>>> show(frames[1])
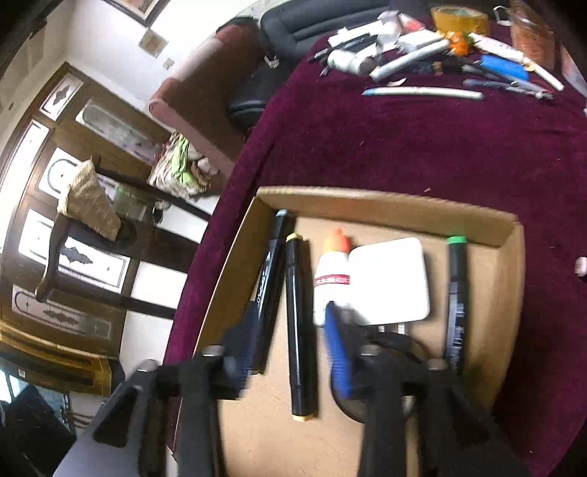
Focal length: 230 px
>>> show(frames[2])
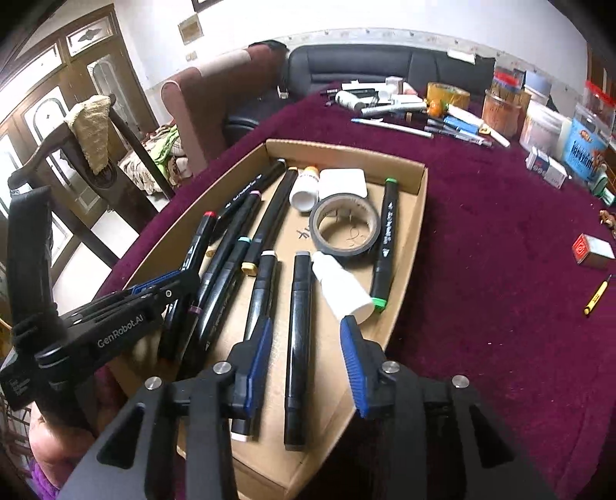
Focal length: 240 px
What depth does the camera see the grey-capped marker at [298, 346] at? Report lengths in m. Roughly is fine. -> 0.15
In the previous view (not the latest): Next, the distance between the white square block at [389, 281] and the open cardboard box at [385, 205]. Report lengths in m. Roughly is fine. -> 0.05
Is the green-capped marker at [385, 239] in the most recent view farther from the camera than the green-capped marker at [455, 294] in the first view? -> Yes
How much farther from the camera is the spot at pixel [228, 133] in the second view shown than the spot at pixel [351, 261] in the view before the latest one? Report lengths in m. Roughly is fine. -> 1.06
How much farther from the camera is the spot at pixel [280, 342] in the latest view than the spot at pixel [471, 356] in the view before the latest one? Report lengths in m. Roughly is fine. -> 0.07
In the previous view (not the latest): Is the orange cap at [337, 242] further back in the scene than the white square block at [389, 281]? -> Yes
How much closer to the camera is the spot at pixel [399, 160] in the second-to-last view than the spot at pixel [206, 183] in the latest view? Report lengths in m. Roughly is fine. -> 0.14
